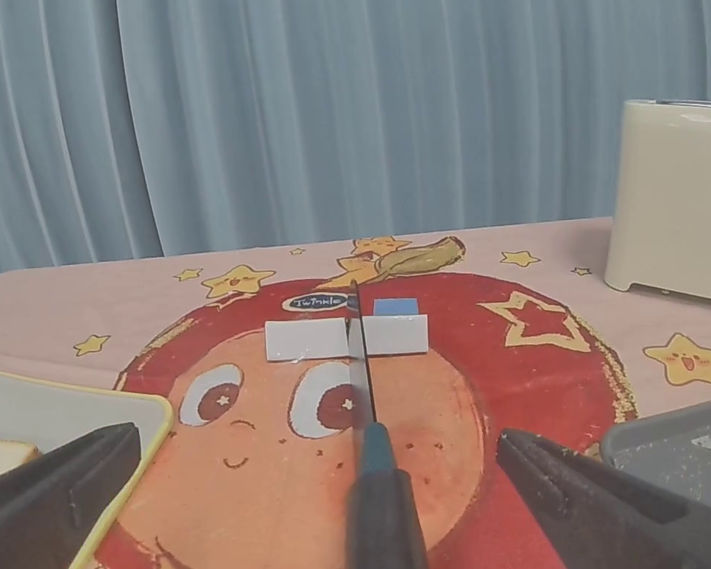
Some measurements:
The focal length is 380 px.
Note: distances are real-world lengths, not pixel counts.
**Question:** What's the as-the-crow-flies distance from the spot at (x=50, y=325) to the spot at (x=7, y=20)?
**Answer:** roughly 113.4 centimeters

**Question:** Which is at less depth: the spot at (x=7, y=20) or the spot at (x=50, y=325)?
**Answer:** the spot at (x=50, y=325)

**Question:** Which is nearer in depth, the spot at (x=482, y=478) or the spot at (x=588, y=263)?
**Answer:** the spot at (x=482, y=478)

